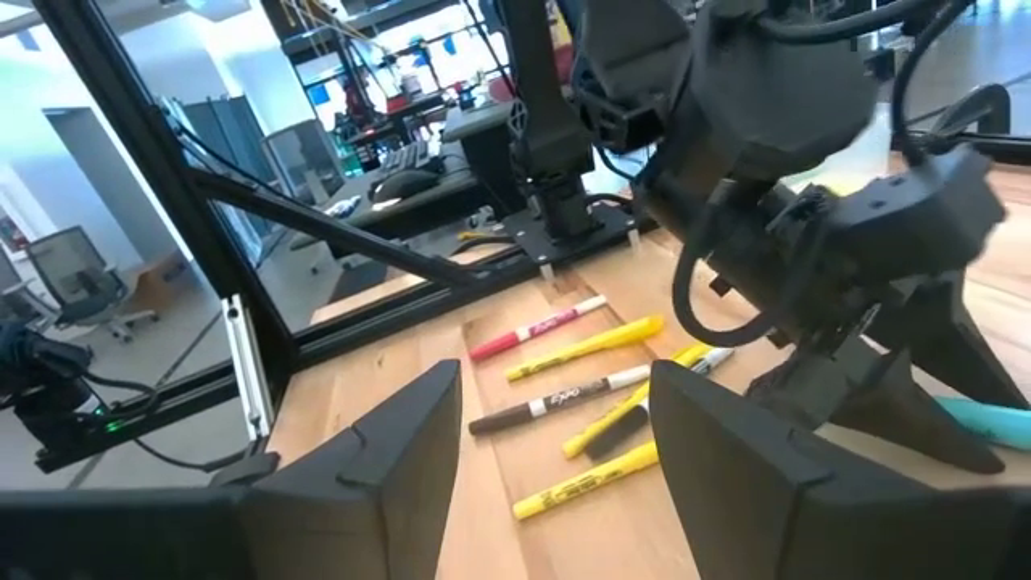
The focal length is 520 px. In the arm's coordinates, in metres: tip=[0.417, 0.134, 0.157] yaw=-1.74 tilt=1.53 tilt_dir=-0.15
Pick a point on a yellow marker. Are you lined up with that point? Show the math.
Yellow marker: pixel (635, 331)
Spot straight below the gripper: below the image
Gap right in the image ≈ 0.039 m
Gap up in the image ≈ 0.278 m
Image right, in the arm's axes = (cos(yaw), sin(yaw)) = (cos(-1.74), sin(-1.74)) = (-0.168, -0.986)
Image up, in the arm's axes = (-sin(yaw), cos(yaw)) = (0.986, -0.168)
Move = gap right · image right + gap up · image up = 0.039 · (-0.168, -0.986) + 0.278 · (0.986, -0.168) = (0.268, -0.085) m
Target = tip + move = (0.417, 0.134) + (0.268, -0.085) = (0.685, 0.049) m
Distance to move = √(0.268² + (-0.085)²) = 0.281 m
Lined up (within 0.02 m)? 0.281 ≥ 0.02, so no
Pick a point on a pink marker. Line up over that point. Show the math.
Pink marker: pixel (524, 332)
Spot straight below the gripper: below the image
Gap right in the image ≈ -0.053 m
Gap up in the image ≈ 0.334 m
Image right, in the arm's axes = (cos(yaw), sin(yaw)) = (cos(-1.74), sin(-1.74)) = (-0.168, -0.986)
Image up, in the arm's axes = (-sin(yaw), cos(yaw)) = (0.986, -0.168)
Move = gap right · image right + gap up · image up = -0.053 · (-0.168, -0.986) + 0.334 · (0.986, -0.168) = (0.338, -0.004) m
Target = tip + move = (0.417, 0.134) + (0.338, -0.004) = (0.755, 0.130) m
Distance to move = √(0.338² + (-0.004)²) = 0.338 m
Lined up before moving (within 0.02 m)? 0.338 ≥ 0.02, so no
